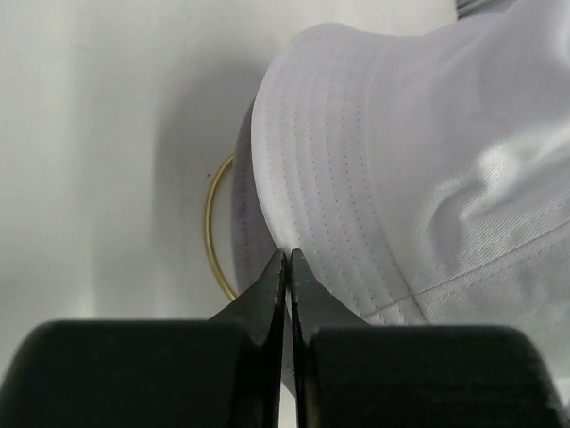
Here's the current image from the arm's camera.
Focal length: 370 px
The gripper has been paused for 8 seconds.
Operator: How far is point [118, 31] from the point at [209, 222]? In centimetres, please. Roughly is fine. Just the number.
Robot: 13
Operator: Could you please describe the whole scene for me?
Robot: A pale fabric hat with rows of stitching along its brim fills much of the right side of the view. Part of a thin, curved gold-coloured edge shows beside it against a pale surface. Two dark gripper fingers meet at the bottom of the picture.
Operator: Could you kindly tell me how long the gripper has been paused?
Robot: The gripper has been paused for 8 seconds.
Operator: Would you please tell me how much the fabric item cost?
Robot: I'm sorry, but I can't tell its price from the photo.
Operator: Tell me the distance from the viewpoint to the point at [209, 222]. In centimetres, please. Roughly is fine. Just the number.
Robot: 24
Operator: Measured from the camera, is point [545, 165] farther than point [118, 31]? Yes or no?
Robot: No
Operator: Where along the depth axis is point [383, 416], counting from the camera? In centimetres, please. Roughly is fine. Just the number.
Robot: 3
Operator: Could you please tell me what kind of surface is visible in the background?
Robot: It is a plain, smooth, pale surface, whitish or light grey in colour.
